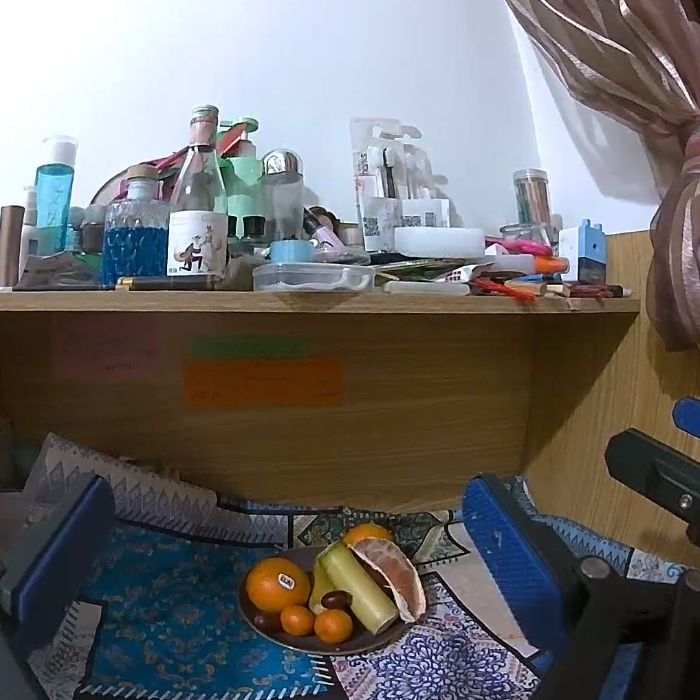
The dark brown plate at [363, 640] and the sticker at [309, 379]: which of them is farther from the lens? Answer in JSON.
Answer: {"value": "sticker"}
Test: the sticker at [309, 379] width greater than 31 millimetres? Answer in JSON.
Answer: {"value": true}
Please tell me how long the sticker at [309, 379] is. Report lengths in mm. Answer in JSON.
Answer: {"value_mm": 205}
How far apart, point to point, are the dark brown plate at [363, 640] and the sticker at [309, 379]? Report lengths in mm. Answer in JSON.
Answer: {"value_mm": 320}
